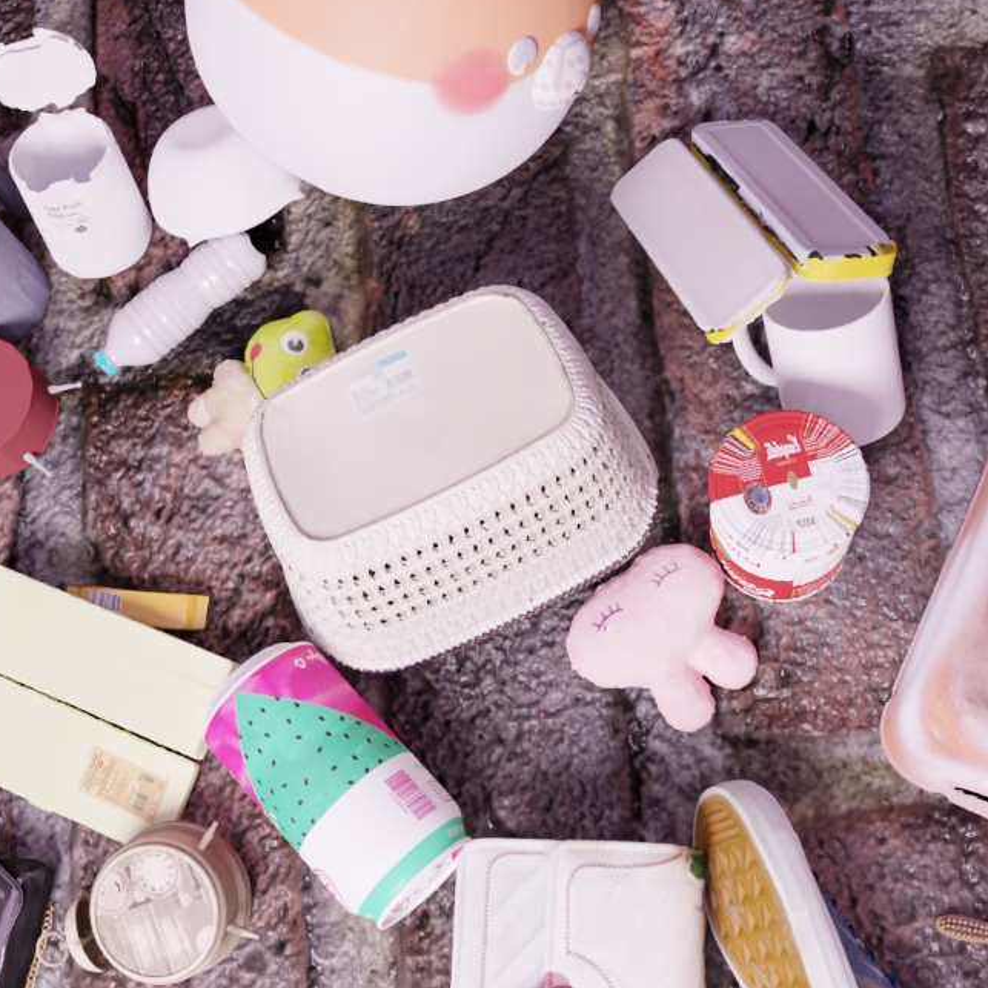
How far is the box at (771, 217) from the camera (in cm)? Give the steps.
Opposite edges: (612, 194), (896, 251)
True size ≈ 18.2 cm
Size in the image = √((896 − 612)² + (251 − 194)²) = 290 px
Focal length ≈ 1410 px
Distance = focal length × true size ÷ size in the image = 1410 × 18.2 ÷ 290 = 88.5 cm
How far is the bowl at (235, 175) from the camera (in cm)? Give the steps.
Opposite edges: (161, 133), (263, 222)
True size ≈ 9.5 cm
Size in the image = √((263 − 161)² + (222 − 133)²) = 135 px
Distance = focal length × true size ÷ size in the image = 1410 × 9.5 ÷ 135 = 99.2 cm
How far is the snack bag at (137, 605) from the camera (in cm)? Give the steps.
Opposite edges: (68, 592), (208, 604)
True size ≈ 9.4 cm
Size in the image = √((208 − 68)² + (604 − 592)²) = 141 px
Distance = focal length × true size ÷ size in the image = 1410 × 9.4 ÷ 141 = 94.0 cm
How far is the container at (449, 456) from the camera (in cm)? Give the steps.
Opposite edges: (278, 564), (616, 396)
True size ≈ 23.1 cm
Size in the image = √((616 − 278)² + (564 − 396)²) = 377 px
Distance = focal length × true size ÷ size in the image = 1410 × 23.1 ÷ 377 = 86.4 cm
